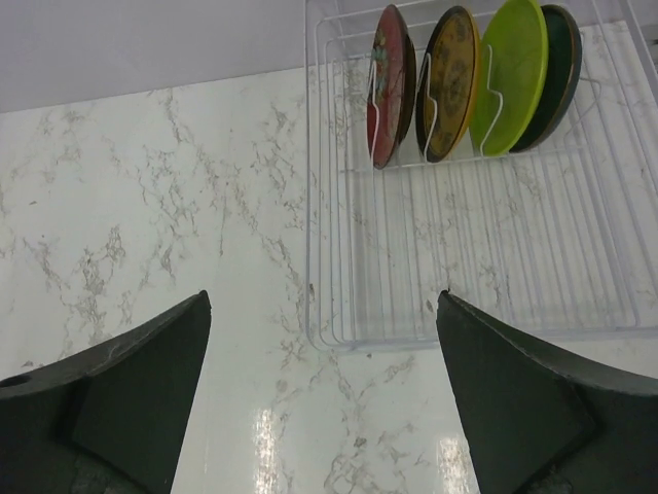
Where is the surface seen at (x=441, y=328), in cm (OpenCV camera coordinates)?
(4.1, 2.9, 14.3)

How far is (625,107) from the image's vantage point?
0.452 meters

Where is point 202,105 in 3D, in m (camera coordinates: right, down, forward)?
(-0.178, -0.202, 0.569)

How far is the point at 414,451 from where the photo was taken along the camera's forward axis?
375 mm

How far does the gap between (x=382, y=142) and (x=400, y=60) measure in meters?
0.080

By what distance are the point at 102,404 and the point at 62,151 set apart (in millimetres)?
641

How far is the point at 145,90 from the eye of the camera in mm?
597

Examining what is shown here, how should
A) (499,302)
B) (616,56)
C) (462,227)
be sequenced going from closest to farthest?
1. (499,302)
2. (462,227)
3. (616,56)

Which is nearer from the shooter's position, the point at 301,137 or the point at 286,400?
the point at 286,400

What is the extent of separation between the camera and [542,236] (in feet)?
1.380

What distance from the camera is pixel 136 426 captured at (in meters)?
0.092

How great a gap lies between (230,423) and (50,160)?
1.545 ft

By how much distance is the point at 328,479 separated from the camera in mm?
381

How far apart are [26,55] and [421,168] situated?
1.779 ft

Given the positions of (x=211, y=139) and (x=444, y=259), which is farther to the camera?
(x=211, y=139)

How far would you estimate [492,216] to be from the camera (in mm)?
438

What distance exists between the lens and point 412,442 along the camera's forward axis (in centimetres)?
37.8
